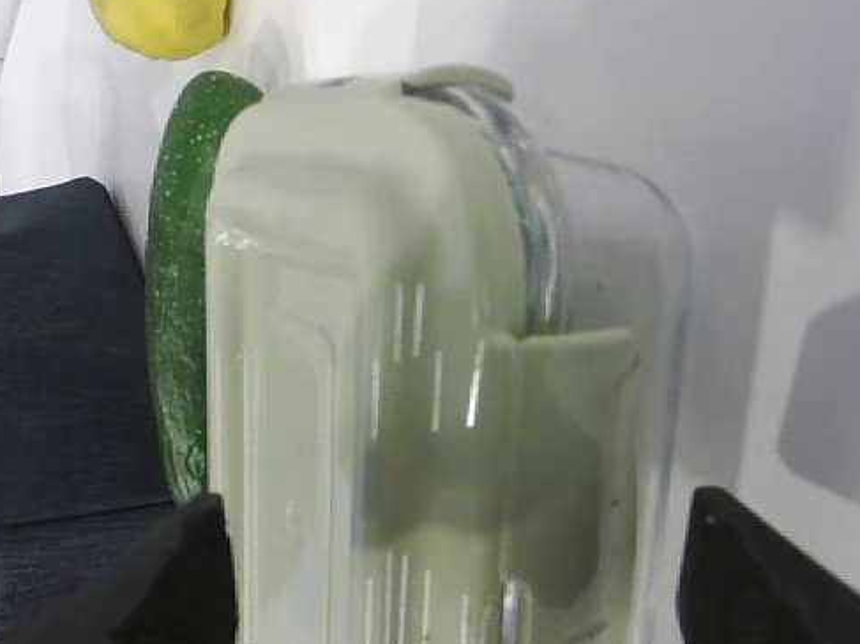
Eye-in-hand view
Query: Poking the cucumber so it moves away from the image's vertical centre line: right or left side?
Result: right
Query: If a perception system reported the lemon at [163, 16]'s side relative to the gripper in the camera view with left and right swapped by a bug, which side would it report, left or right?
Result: right
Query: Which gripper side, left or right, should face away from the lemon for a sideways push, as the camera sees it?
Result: right
